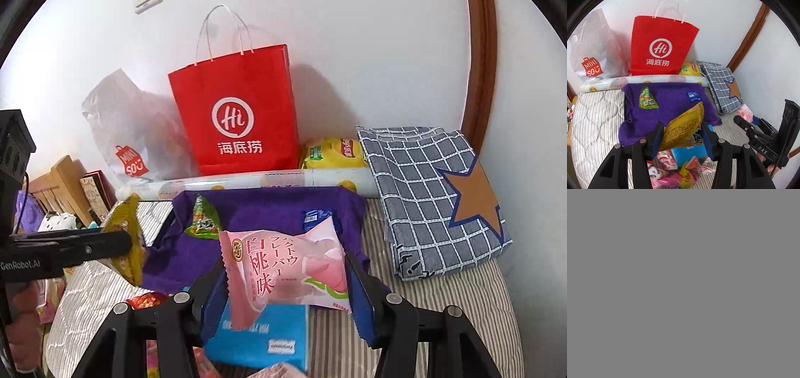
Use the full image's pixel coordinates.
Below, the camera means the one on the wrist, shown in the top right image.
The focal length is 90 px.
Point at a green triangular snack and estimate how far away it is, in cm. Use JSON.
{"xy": [647, 100], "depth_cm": 27.7}
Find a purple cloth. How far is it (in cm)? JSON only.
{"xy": [669, 102], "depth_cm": 34.4}
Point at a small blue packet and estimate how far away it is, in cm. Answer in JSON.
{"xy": [693, 97], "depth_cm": 38.3}
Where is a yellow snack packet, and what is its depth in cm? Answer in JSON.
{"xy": [683, 131], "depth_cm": 10.2}
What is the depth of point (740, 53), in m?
0.496
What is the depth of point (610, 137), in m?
0.194
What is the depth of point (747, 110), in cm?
16.7
